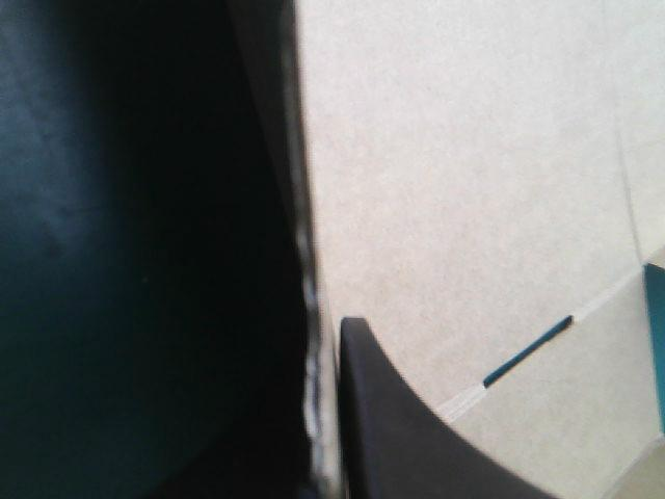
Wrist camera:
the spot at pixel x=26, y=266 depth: 118 mm
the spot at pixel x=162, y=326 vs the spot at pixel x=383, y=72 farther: The spot at pixel x=383, y=72
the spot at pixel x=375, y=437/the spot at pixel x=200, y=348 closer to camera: The spot at pixel x=375, y=437
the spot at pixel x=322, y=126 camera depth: 161 mm
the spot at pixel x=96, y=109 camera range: 123 mm
